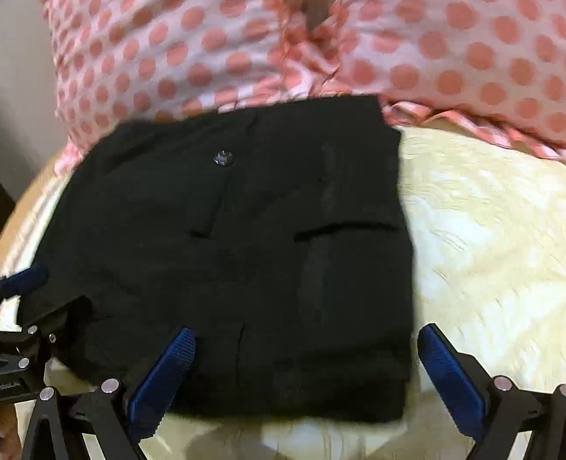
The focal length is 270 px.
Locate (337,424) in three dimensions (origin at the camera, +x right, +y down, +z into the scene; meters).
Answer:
(0.022, 0.086, 0.094)

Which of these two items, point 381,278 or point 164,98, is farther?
point 164,98

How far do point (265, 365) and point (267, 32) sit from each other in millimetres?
289

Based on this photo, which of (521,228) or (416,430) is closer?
(416,430)

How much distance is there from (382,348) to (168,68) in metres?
0.318

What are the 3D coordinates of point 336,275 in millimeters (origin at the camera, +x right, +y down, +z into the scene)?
(20, 17, 99)

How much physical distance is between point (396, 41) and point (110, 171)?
0.953 ft

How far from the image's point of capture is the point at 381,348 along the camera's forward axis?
0.080 metres

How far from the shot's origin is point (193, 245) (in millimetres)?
138

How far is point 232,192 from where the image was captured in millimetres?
153

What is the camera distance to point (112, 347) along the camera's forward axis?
0.106m

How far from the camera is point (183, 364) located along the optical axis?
0.091m

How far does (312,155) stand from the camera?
15.7 centimetres

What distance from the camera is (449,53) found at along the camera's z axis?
0.162 metres

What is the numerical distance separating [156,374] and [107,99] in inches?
13.92

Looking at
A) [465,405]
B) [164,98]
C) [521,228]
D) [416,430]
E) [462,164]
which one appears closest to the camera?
[465,405]

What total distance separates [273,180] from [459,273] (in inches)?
4.68

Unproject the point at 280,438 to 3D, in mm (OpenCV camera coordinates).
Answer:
(-4, 94, 94)

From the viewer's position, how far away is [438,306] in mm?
115

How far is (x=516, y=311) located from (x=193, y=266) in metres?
0.177

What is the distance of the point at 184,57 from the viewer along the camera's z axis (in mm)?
232

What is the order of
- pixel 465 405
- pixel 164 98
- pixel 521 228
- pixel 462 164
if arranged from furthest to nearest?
pixel 164 98 > pixel 462 164 > pixel 521 228 > pixel 465 405
